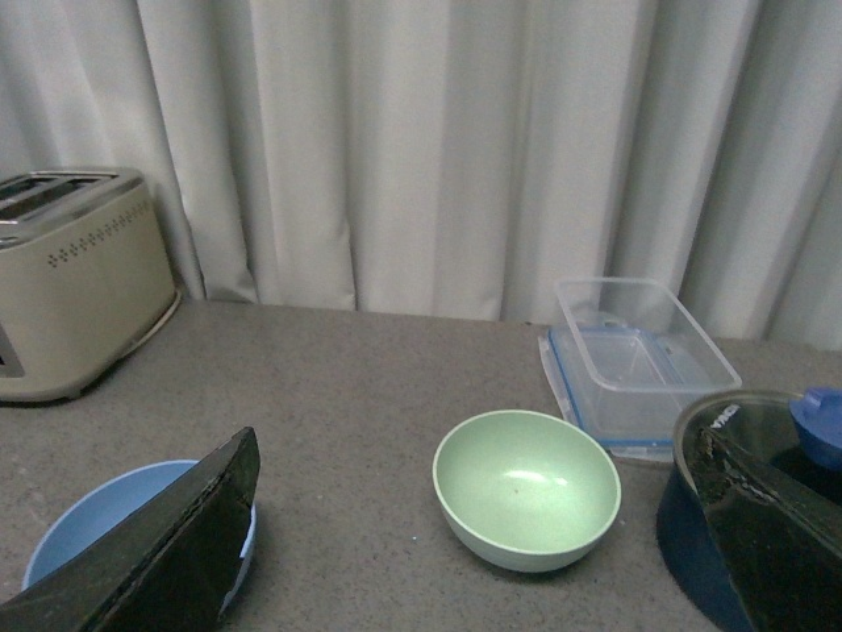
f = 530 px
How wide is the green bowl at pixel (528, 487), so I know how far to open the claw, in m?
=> Around 0.132 metres across.
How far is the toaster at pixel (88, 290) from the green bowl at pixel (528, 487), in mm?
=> I'd say 473 millimetres.
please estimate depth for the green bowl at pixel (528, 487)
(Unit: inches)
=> Somewhere near 16.9 inches.
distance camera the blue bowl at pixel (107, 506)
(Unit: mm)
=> Its depth is about 371 millimetres.
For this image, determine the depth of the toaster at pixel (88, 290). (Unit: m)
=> It's about 0.533 metres away.
